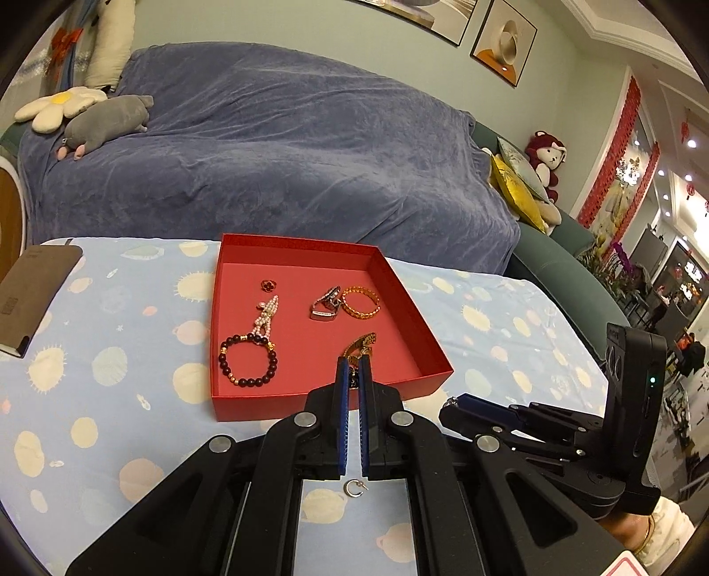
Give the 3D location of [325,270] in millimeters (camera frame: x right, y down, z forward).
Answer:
(-48, -44, 427)

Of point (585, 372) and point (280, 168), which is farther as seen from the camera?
point (280, 168)

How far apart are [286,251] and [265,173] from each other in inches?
19.78

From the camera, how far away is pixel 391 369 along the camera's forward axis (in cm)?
32.0

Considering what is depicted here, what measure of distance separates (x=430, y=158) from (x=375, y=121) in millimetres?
336

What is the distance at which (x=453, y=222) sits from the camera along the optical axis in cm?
102.9

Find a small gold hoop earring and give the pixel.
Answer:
(355, 488)

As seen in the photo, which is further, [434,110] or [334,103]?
[434,110]

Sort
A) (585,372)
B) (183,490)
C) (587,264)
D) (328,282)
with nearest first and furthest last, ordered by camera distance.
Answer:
(183,490) < (328,282) < (585,372) < (587,264)

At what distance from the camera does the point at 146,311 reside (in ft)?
0.843

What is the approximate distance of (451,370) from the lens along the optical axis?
280 mm

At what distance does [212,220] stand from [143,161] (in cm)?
32.6

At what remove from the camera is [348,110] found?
105.1cm

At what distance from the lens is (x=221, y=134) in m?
0.860

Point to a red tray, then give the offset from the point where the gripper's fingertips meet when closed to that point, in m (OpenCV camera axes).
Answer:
[248, 406], offset (-0.086, 0.052, 0.068)

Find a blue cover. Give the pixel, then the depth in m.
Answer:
(266,146), 0.871 m

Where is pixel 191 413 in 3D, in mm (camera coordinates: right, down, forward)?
(-150, 104, 201)

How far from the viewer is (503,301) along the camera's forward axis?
0.554m

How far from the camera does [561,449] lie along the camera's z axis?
0.109 metres

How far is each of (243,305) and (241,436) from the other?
0.540 feet

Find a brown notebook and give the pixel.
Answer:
[31, 288]
